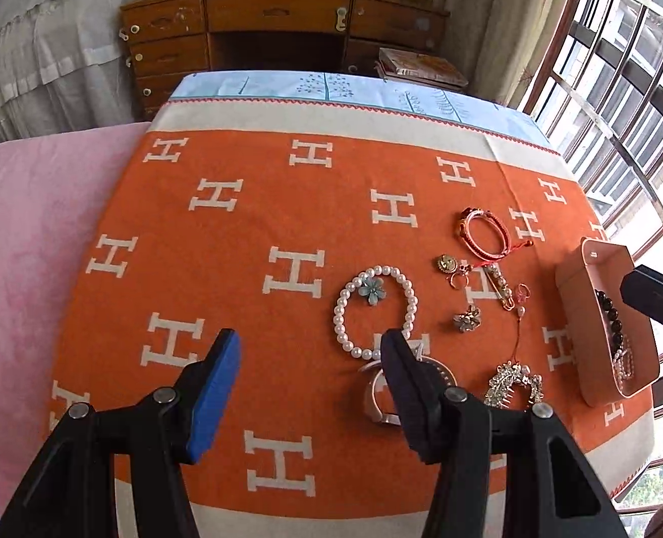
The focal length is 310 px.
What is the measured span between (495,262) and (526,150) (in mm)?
268

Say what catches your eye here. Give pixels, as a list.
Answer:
- beige curtain [512,8]

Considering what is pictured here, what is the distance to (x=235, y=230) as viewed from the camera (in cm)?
26.5

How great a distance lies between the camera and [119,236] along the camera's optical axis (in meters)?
0.24

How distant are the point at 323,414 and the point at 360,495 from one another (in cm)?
6.8

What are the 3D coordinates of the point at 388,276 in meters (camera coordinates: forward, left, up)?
(0.260, -0.048, -0.006)

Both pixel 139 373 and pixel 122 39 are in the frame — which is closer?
pixel 139 373

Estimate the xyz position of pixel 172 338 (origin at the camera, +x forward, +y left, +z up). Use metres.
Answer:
(0.209, 0.120, -0.055)

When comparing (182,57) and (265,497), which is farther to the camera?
(182,57)

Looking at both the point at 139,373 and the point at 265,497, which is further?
the point at 139,373

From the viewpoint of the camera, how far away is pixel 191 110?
0.35 meters

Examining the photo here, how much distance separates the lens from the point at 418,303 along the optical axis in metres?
0.25

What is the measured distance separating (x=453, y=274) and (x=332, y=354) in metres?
0.13

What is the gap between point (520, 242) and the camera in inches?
11.80

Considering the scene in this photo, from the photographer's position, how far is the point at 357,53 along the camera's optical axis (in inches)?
35.71

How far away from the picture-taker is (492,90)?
62.7cm

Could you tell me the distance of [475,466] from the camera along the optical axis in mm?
51

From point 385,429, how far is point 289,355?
0.289ft
